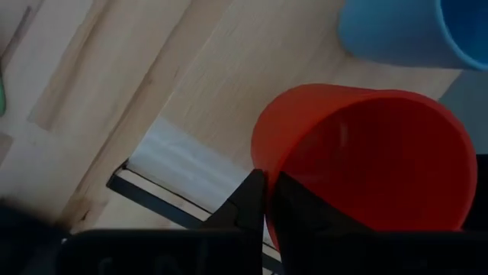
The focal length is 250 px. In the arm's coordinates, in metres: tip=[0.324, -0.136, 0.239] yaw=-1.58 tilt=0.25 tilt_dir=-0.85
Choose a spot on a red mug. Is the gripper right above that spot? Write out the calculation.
Red mug: pixel (366, 160)
Spot straight below the gripper: (235, 141)
Error right in the picture ≈ 0.069 m
Error up in the picture ≈ -0.001 m
Picture right, in the arm's axes = (cos(yaw), sin(yaw)) = (cos(-1.58), sin(-1.58)) = (-0.009, -1.000)
Picture up, in the arm's axes = (-sin(yaw), cos(yaw)) = (1.000, -0.009)
Move = error right × picture right + error up × picture up = 0.069 × (-0.009, -1.000) + (-0.001) × (1.000, -0.009) = (-0.002, -0.069) m
Goal = tip + move = (0.324, -0.136) + (-0.002, -0.069) = (0.322, -0.205) m
Length of the move = √((-0.002)² + (-0.069)²) = 0.069 m
Lined up (within 0.02 m)? 0.069 ≥ 0.02, so no
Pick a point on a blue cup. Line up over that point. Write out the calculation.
Blue cup: pixel (412, 30)
Spot straight below the gripper: (235, 141)
Error right in the picture ≈ 0.074 m
Error up in the picture ≈ 0.069 m
Picture right, in the arm's axes = (cos(yaw), sin(yaw)) = (cos(-1.58), sin(-1.58)) = (-0.009, -1.000)
Picture up, in the arm's axes = (-sin(yaw), cos(yaw)) = (1.000, -0.009)
Move = error right × picture right + error up × picture up = 0.074 × (-0.009, -1.000) + 0.069 × (1.000, -0.009) = (0.068, -0.075) m
Goal = tip + move = (0.324, -0.136) + (0.068, -0.075) = (0.392, -0.211) m
Length of the move = √(0.068² + (-0.075)²) = 0.101 m
Lined up before the move (within 0.02 m)? 0.101 ≥ 0.02, so no
